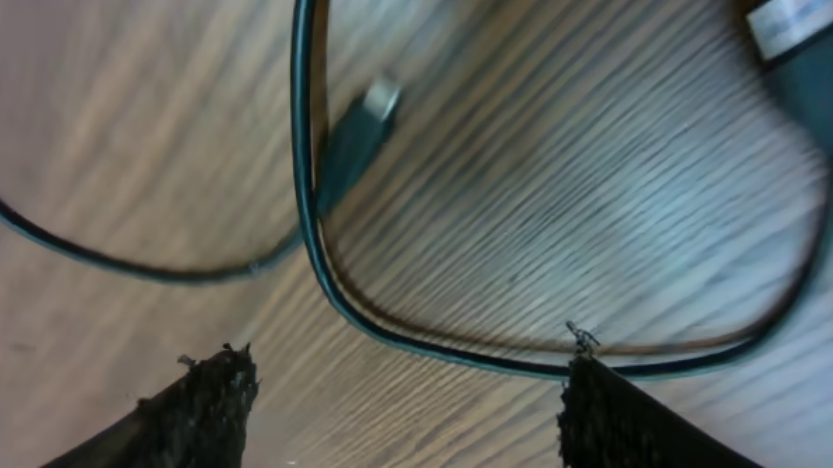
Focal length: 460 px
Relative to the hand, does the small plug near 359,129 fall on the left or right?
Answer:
Left, as far as I can tell.
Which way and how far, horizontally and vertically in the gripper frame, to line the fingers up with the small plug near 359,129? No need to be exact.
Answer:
Move the gripper 0.01 m left and 0.04 m up.
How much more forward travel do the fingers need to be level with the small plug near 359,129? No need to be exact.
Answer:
About 0.04 m, forward only.
